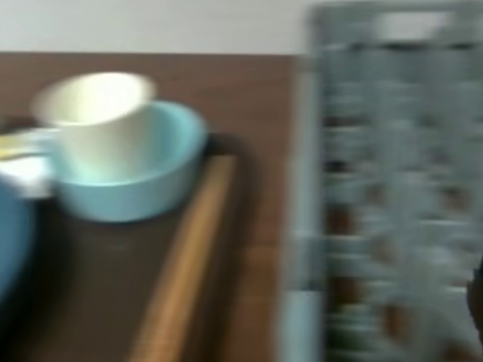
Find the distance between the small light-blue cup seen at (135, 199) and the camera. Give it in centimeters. 35 centimetres
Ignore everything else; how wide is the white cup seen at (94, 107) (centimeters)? 7 centimetres
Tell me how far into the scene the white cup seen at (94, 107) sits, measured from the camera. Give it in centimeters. 38 centimetres
